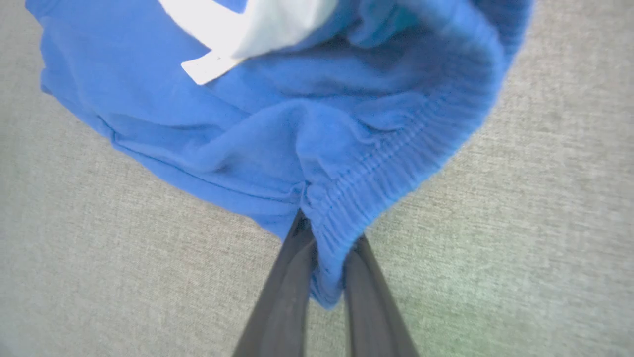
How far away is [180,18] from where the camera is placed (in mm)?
133

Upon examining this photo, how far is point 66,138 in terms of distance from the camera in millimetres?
167

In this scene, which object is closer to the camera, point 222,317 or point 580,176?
point 580,176

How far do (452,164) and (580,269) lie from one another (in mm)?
59

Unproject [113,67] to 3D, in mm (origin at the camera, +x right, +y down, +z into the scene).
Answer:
(-116, -62, 135)

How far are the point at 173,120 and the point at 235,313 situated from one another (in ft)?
0.325

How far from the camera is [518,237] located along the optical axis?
93 mm

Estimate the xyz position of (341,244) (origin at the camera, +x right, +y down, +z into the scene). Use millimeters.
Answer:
(8, 21, 76)

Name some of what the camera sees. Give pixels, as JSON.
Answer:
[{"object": "garment", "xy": [278, 124]}]

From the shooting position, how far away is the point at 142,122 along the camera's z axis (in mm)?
126

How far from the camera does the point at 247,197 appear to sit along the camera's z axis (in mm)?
113

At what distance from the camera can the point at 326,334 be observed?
0.107 meters

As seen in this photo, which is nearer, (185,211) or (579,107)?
(579,107)

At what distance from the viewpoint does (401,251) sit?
0.103m

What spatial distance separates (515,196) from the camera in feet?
0.311

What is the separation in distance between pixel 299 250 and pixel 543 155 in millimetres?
102

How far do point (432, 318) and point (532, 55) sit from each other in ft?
0.388

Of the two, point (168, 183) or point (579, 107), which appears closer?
point (579, 107)
